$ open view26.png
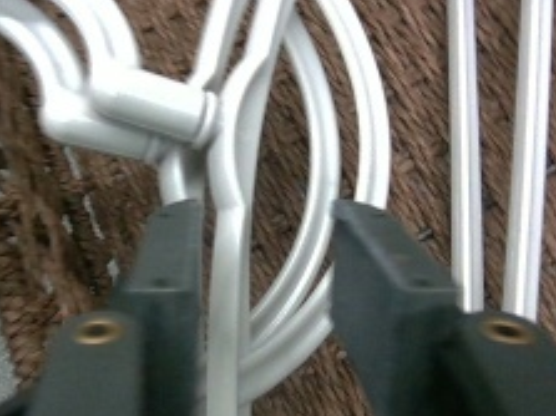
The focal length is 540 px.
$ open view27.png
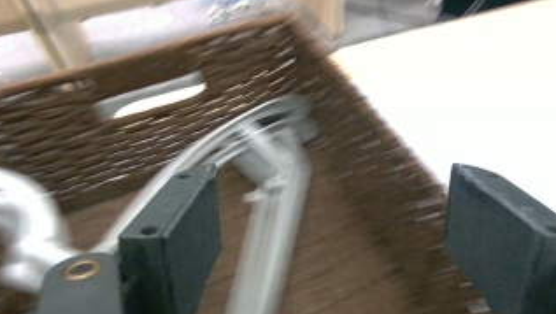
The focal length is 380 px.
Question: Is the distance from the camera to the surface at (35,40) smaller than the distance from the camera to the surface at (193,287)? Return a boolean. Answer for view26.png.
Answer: False

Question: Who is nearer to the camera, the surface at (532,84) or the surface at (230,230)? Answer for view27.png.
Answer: The surface at (230,230)

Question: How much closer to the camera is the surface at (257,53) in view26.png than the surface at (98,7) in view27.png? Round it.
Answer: 54 inches

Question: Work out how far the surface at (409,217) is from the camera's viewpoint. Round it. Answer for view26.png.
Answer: 8 inches

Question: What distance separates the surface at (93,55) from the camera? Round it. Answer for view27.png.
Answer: 76 inches

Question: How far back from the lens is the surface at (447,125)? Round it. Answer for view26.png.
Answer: 8 inches

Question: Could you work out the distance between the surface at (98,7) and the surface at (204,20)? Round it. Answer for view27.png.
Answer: 29 inches

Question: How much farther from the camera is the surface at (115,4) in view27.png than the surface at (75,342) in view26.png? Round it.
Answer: 57 inches

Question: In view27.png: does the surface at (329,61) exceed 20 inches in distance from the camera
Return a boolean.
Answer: False

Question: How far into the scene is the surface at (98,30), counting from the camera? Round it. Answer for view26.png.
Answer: 4 inches

